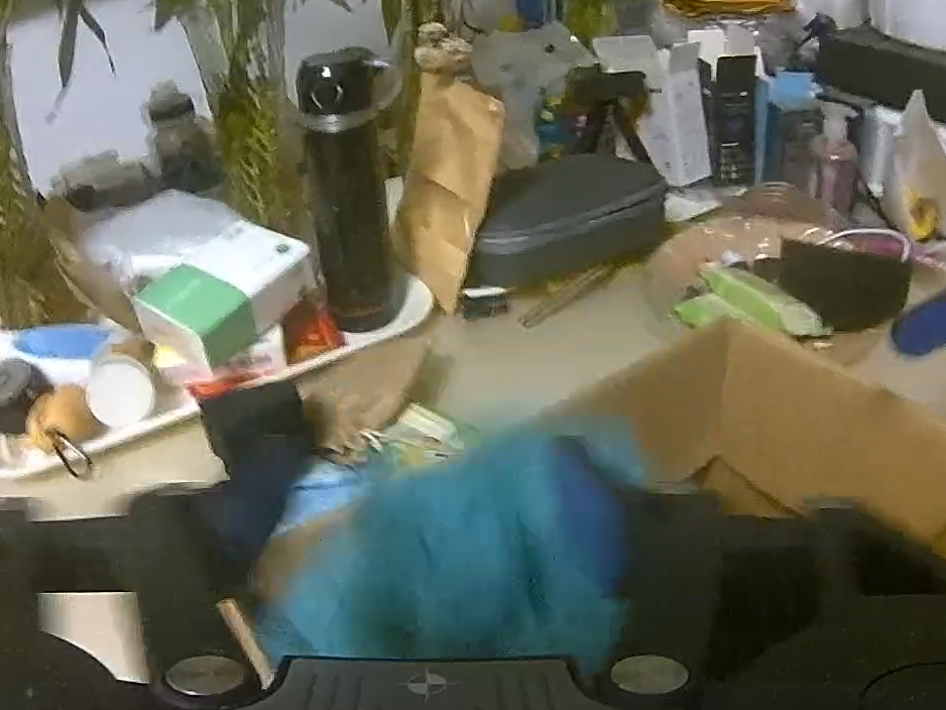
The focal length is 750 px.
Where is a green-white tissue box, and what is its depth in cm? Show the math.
Location: (238, 284)
Endpoints: (159, 344), (298, 241)
Size in the image = sqrt((298 - 159)^2 + (344 - 241)^2) = 173 px
Physical size ≈ 14.4 cm
Distance from the camera = focal length * physical size / size in the image = 750 * 14.4 / 173 = 62.4 cm
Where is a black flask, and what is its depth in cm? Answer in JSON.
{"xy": [344, 89], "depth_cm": 56.4}
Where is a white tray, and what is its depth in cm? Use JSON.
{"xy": [3, 457], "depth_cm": 53.2}
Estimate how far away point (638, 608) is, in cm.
7.1
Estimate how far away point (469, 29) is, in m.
1.289
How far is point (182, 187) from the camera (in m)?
1.006
